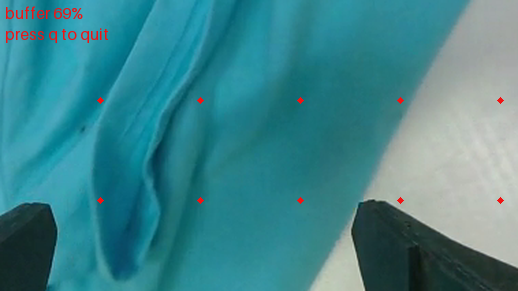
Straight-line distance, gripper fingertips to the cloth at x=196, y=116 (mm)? 74 millimeters
